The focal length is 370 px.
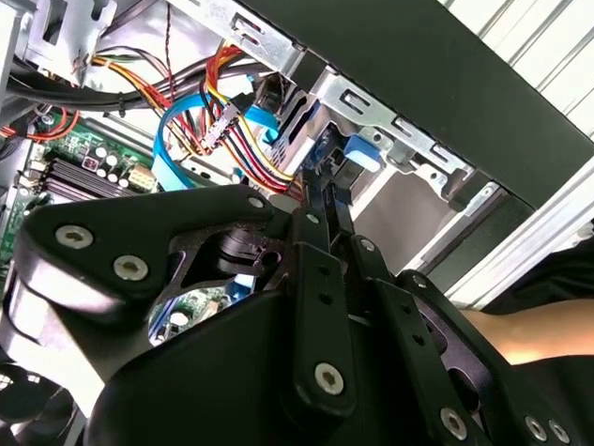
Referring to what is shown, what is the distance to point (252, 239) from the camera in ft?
0.351

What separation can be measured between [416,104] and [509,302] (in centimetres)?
47.6

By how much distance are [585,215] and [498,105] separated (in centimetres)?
35.5

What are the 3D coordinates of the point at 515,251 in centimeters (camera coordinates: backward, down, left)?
(-42.7, 3.3, -25.4)

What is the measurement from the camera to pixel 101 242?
6.9 centimetres

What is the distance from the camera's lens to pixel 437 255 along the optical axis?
19.1 centimetres

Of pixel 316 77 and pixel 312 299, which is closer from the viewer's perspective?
pixel 312 299

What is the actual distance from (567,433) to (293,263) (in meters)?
0.071

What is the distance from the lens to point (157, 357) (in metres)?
0.061

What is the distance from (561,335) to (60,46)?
0.584m

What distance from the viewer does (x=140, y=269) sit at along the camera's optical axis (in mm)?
69

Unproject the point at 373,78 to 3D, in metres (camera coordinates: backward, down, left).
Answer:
(-0.136, -0.053, -0.028)

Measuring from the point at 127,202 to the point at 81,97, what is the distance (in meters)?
0.183

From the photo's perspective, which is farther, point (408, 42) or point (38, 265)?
point (408, 42)

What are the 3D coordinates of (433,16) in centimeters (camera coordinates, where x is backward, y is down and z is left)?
(-12.5, -7.0, -4.6)

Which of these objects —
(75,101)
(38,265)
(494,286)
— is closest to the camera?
(38,265)

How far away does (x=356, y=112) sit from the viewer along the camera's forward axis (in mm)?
146

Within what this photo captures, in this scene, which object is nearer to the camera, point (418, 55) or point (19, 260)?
point (19, 260)

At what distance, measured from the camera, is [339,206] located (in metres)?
0.149

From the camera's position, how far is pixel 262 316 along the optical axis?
0.260ft

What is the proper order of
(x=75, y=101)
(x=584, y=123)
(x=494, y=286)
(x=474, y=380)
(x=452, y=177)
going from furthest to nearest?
(x=494, y=286) → (x=584, y=123) → (x=75, y=101) → (x=452, y=177) → (x=474, y=380)

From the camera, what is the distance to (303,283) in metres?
0.083

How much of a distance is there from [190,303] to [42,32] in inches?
10.99
